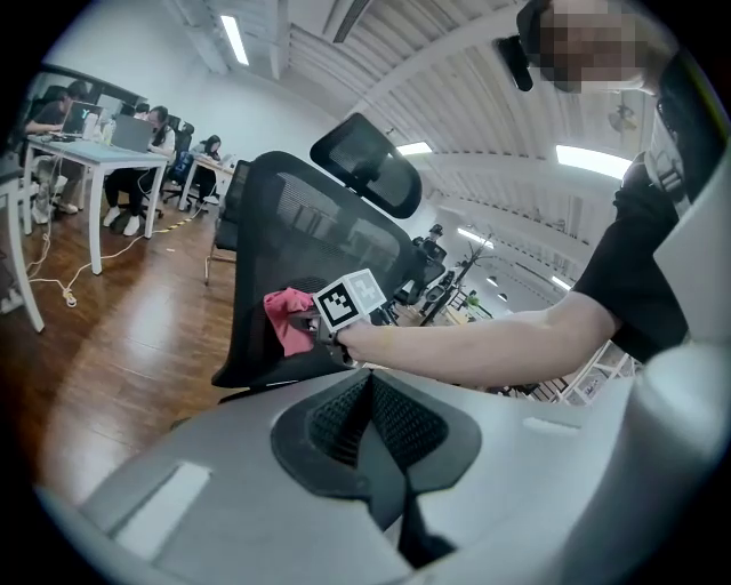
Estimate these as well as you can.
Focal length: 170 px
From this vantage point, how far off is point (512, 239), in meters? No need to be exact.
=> About 3.53 meters
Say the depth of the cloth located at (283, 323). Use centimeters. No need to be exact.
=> About 32 centimeters
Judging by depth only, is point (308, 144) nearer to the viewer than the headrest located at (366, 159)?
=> No
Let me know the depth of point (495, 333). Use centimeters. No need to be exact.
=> About 18 centimeters
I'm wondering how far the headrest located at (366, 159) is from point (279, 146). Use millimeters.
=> About 3517 millimeters
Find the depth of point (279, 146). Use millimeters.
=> About 2462 millimeters
